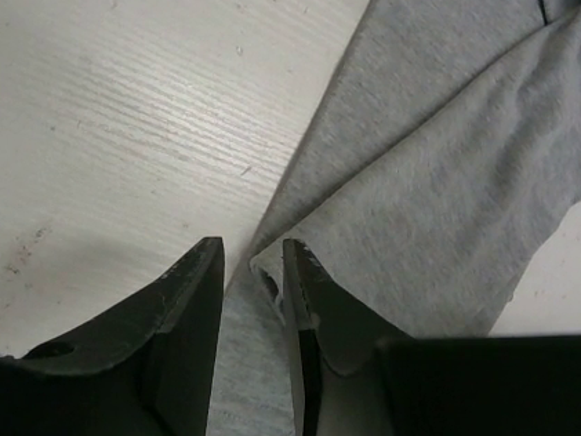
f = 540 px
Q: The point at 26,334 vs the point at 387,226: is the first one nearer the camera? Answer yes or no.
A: Yes.
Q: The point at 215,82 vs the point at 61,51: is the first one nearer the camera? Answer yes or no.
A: No.
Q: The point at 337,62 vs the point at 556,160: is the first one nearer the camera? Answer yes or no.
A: Yes.
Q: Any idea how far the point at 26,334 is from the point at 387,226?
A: I'd say 154 mm.
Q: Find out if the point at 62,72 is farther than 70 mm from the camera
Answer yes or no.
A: Yes.
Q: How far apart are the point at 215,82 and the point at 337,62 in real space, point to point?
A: Straight line: 58 mm.
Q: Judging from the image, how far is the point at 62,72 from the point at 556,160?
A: I get 276 mm.
